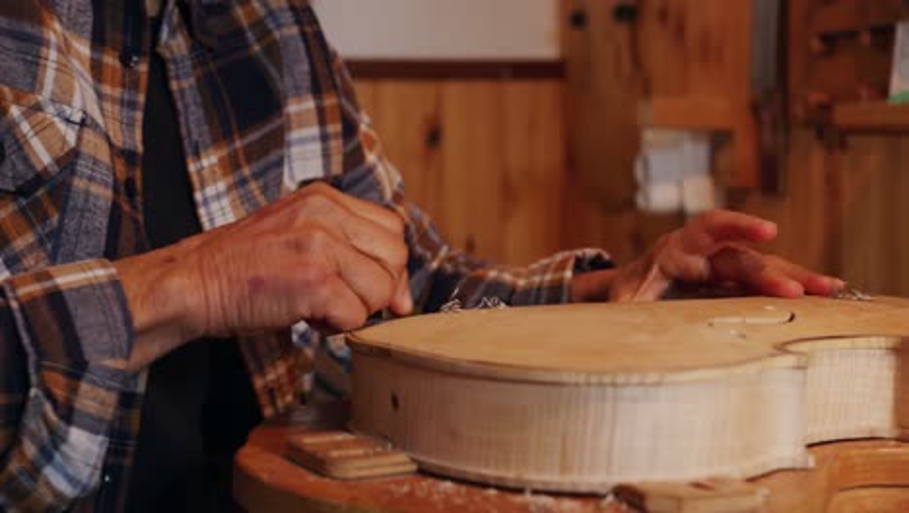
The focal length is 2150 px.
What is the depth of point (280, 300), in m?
1.565
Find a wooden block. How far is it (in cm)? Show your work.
Location: (348, 455)
Edges: (288, 447), (414, 465)
Apparent span = sqrt((414 - 288)^2 + (465 - 447)^2) = 127 px
Real span ≈ 8.5 cm
Distance = focal length * real span / apparent span = 2150 * 8.5 / 127 = 143.9 cm
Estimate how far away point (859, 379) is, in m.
1.532
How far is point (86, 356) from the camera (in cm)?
151.7
